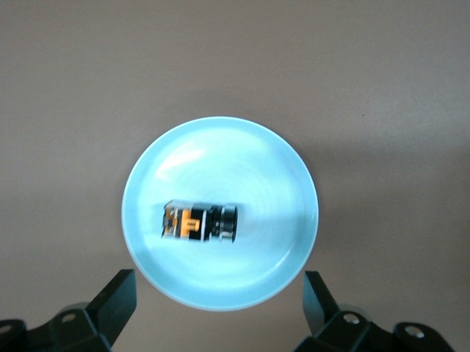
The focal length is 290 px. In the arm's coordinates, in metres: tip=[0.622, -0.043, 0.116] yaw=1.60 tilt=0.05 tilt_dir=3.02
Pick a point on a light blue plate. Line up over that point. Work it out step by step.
Light blue plate: pixel (217, 160)
Spot straight below the gripper: (225, 242)
Error right in the picture: about -0.007 m
Error up in the picture: about 0.075 m
Picture right, in the arm's axes = (cos(yaw), sin(yaw)) = (cos(1.60), sin(1.60)) = (-0.029, 1.000)
Picture up, in the arm's axes = (-sin(yaw), cos(yaw)) = (-1.000, -0.029)
Move = error right * picture right + error up * picture up = -0.007 * (-0.029, 1.000) + 0.075 * (-1.000, -0.029) = (-0.075, -0.009) m
New position = tip + move = (0.622, -0.043) + (-0.075, -0.009) = (0.547, -0.052) m
Distance to move = sqrt((-0.075)^2 + (-0.009)^2) = 0.076 m
Lined up before the move (within 0.02 m)? 0.076 >= 0.02, so no
